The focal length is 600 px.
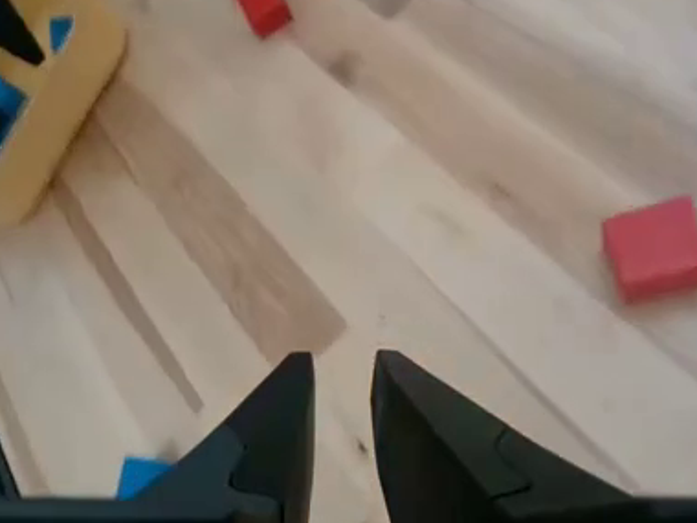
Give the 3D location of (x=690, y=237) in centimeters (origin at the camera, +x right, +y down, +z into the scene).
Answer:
(12.3, -0.8, 22.8)

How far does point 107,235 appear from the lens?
0.389 meters

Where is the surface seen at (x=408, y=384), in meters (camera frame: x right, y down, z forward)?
(0.009, 0.019, 0.091)

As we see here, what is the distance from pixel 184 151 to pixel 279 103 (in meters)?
0.072

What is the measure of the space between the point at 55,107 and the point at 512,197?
317 millimetres

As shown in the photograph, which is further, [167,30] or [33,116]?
[167,30]

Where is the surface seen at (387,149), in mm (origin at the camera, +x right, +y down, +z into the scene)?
(20, -59, 323)

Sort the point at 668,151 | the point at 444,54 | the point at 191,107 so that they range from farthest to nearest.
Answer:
the point at 191,107, the point at 444,54, the point at 668,151

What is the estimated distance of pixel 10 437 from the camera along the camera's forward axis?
37.3 cm

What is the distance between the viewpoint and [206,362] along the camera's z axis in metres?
0.329

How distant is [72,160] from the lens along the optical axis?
42.7 centimetres

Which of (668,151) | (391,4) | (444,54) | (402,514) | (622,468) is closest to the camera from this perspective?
(402,514)

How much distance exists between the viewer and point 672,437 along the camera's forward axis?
238mm

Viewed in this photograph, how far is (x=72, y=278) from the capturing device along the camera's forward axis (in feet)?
1.283

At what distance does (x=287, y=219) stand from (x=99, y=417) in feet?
0.548

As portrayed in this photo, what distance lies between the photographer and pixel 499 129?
30.2cm

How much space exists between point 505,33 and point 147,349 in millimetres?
264

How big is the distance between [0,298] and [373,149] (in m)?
0.298

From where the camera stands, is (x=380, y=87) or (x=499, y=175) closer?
(x=499, y=175)

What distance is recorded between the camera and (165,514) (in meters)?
0.034

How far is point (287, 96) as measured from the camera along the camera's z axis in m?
0.361

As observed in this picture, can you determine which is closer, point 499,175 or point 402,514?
point 402,514

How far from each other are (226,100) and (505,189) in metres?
0.189
